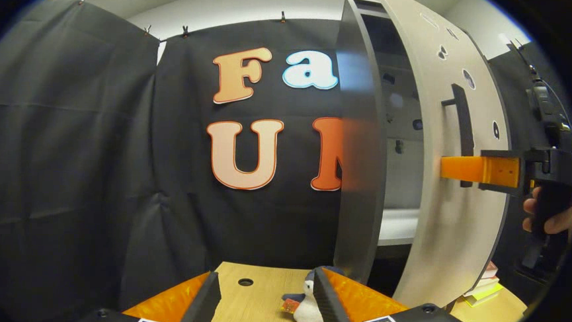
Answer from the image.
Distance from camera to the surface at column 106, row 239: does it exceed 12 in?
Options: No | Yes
Yes
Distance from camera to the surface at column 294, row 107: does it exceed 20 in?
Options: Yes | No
Yes
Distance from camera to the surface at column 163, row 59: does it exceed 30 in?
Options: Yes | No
Yes
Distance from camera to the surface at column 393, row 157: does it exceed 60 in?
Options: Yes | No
No
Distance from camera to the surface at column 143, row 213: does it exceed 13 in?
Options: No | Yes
Yes
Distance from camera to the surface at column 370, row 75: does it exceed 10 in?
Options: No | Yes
Yes
